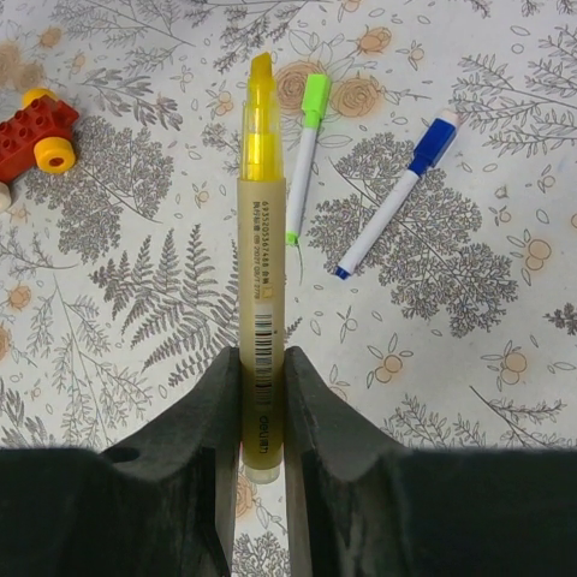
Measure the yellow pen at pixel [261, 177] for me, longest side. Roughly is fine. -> 104 millimeters
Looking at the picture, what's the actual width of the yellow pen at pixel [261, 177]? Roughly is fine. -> 10 millimeters
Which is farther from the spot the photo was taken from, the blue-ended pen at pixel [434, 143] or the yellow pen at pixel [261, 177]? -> the blue-ended pen
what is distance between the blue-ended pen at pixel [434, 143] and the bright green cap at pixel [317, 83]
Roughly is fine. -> 83 millimeters
